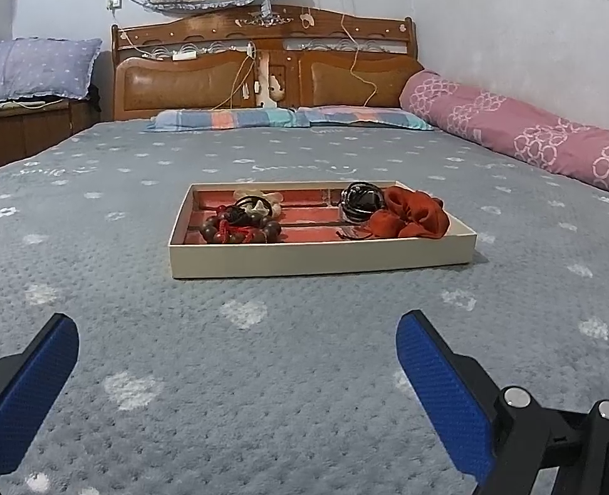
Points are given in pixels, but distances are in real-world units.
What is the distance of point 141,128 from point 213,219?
1.307 m

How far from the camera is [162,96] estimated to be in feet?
5.888

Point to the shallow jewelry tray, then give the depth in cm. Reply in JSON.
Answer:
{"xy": [323, 257], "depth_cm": 37.3}

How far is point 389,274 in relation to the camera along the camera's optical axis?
0.388 metres

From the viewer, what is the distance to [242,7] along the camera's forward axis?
182.2 centimetres

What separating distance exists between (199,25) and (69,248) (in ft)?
6.247

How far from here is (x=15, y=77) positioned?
1.435 meters

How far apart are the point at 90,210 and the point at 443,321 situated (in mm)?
496

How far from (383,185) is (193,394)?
0.483 metres

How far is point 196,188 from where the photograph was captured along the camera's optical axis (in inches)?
21.80

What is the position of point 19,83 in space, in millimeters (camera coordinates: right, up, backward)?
(-1419, 818, -1441)

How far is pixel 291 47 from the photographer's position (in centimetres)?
194.8

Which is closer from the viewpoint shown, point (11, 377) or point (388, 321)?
point (11, 377)

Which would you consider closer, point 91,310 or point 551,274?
point 91,310

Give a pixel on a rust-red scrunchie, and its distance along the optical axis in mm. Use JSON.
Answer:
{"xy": [414, 217], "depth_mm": 411}

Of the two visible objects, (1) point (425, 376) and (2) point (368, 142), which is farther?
(2) point (368, 142)

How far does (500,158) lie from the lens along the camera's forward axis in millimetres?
1101

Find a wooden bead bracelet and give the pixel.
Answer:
[245, 230]

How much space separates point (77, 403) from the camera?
0.191 m

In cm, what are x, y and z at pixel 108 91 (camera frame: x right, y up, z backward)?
(-106.0, 85.8, -181.1)
